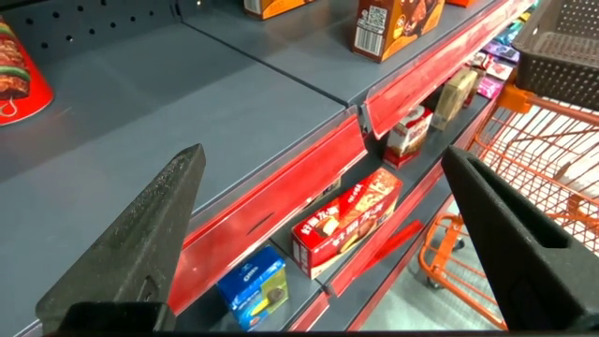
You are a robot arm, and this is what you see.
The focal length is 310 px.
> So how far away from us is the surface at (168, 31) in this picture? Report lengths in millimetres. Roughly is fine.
372 millimetres from the camera.
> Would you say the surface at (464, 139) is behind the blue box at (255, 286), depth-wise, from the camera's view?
yes
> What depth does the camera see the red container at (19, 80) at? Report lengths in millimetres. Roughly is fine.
The depth is 250 millimetres.
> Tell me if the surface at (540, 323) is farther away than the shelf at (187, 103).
no
